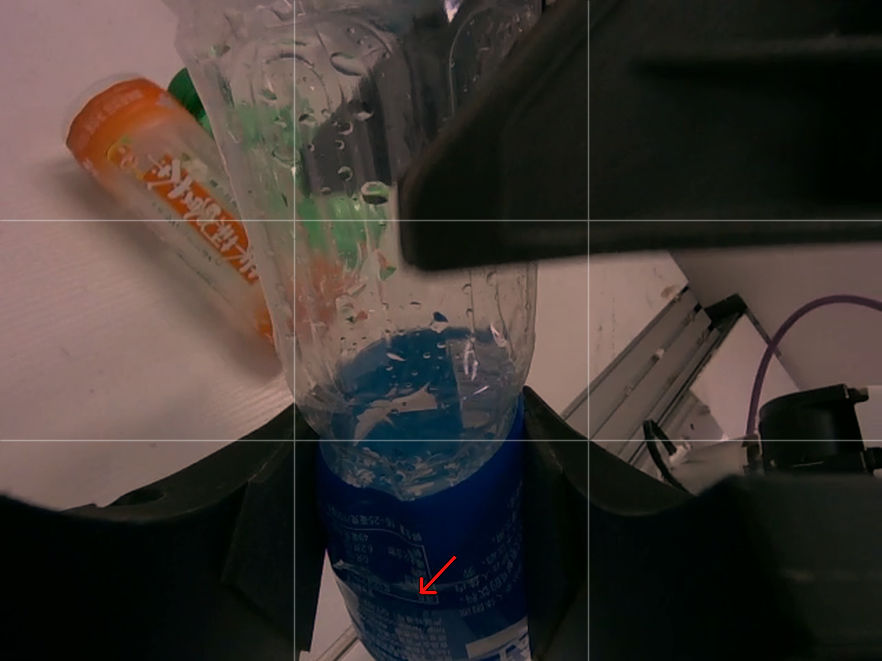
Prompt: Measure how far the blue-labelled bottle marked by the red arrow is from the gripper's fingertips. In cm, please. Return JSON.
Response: {"answer_cm": 5.3}

